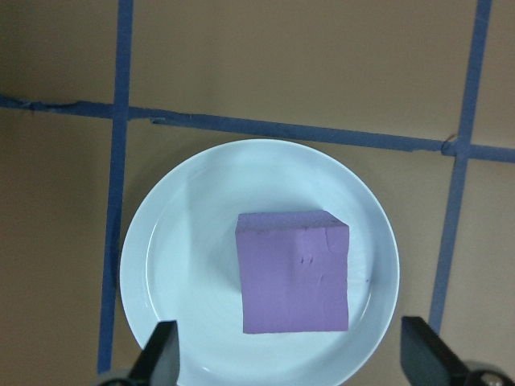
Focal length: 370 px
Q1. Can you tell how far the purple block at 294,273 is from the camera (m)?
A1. 0.209 m.

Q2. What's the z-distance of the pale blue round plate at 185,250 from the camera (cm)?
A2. 26.5 cm.

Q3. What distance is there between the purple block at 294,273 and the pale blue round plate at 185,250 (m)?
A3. 0.091 m.

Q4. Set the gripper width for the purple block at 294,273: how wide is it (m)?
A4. 0.061 m.

